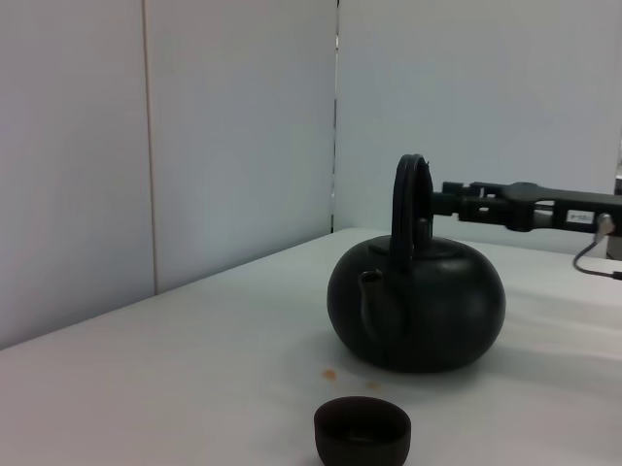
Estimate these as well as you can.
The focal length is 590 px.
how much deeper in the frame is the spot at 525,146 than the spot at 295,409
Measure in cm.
41.3
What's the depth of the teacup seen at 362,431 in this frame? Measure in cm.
33.0
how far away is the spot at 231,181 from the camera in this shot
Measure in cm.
71.1
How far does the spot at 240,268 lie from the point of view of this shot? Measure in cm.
72.3
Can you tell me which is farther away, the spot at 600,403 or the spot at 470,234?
spot at 470,234
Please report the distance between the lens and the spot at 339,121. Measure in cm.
91.3
